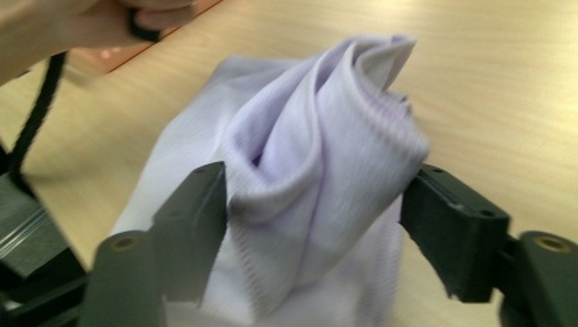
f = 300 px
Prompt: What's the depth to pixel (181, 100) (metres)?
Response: Pixel (181, 100) is at a depth of 0.315 metres.

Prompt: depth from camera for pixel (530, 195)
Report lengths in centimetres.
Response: Pixel (530, 195) lies at roughly 17.3 centimetres from the camera.

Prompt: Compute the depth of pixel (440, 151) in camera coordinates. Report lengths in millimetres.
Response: Seen from the camera, pixel (440, 151) lies at a depth of 205 millimetres.

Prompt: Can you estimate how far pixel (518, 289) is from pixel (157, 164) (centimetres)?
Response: Pixel (157, 164) and pixel (518, 289) sit about 24.0 centimetres from each other.

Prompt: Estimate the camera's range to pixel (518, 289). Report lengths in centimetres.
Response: The camera is separated from pixel (518, 289) by 6.2 centimetres.

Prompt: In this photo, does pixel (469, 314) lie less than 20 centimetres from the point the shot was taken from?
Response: yes

